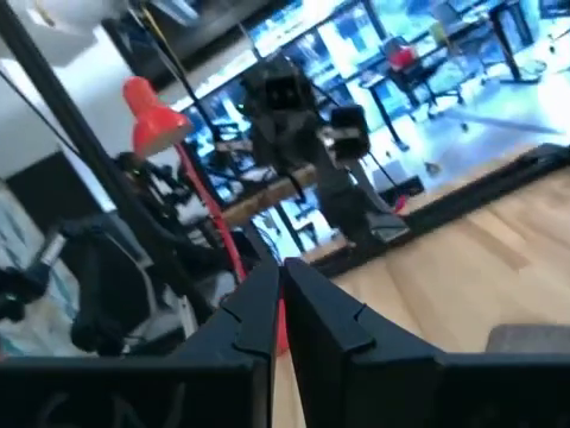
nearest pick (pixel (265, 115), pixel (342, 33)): Pixel (265, 115)
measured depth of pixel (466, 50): 4.13 meters
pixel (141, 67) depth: 4.25 meters
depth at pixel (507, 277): 0.52 meters
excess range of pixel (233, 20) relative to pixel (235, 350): 4.48 meters
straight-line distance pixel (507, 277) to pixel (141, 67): 4.54 meters
